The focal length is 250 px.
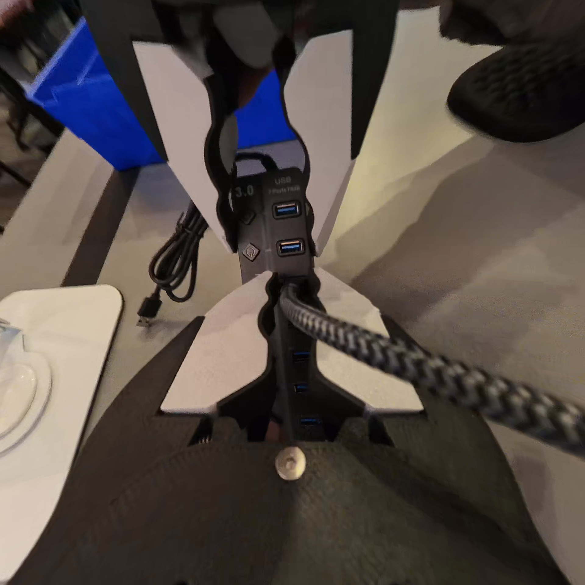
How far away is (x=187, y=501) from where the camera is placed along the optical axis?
44 millimetres

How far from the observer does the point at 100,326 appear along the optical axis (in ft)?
0.790

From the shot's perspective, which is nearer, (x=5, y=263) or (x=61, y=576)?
(x=61, y=576)

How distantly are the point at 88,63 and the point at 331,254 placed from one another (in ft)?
1.361

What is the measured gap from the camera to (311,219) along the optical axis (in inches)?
5.36

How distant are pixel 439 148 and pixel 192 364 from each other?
0.317 metres

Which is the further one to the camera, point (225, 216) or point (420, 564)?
point (225, 216)

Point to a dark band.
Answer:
(92, 228)

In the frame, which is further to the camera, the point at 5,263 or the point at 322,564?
the point at 5,263

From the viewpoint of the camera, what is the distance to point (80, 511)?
46 mm

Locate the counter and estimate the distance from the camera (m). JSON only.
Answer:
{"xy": [443, 221], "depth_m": 0.226}

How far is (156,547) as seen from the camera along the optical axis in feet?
0.129

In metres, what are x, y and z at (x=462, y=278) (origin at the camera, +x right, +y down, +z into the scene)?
(0.140, -0.012, 0.202)

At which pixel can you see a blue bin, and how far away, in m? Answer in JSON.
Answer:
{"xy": [92, 105], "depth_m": 0.260}

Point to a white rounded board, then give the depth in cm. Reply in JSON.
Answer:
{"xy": [79, 320], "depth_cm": 24.9}

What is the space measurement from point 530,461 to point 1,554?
36.5cm

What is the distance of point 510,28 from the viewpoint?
177 mm

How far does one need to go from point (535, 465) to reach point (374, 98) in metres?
0.220

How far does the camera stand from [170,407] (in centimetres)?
6.3

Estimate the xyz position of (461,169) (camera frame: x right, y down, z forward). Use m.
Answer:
(0.169, -0.123, 0.245)

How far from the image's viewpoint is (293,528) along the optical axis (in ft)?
0.134
